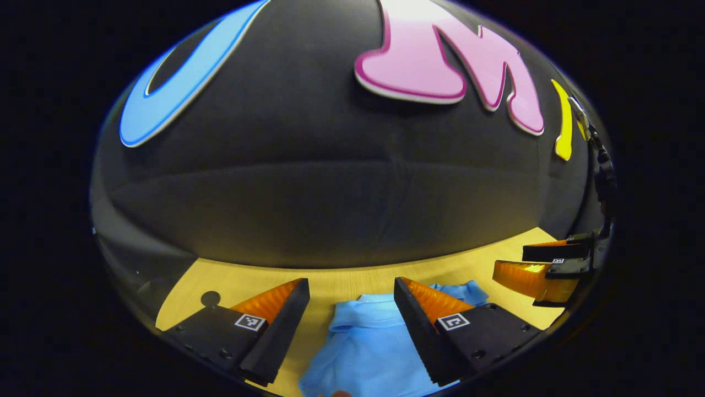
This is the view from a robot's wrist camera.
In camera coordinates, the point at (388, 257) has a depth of 29 cm.
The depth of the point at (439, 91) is 12 cm.
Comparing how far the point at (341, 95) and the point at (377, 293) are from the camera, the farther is the point at (377, 293).
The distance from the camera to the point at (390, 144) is 15 cm.
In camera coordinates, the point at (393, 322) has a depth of 21 cm.
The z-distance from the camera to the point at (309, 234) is 23 cm.
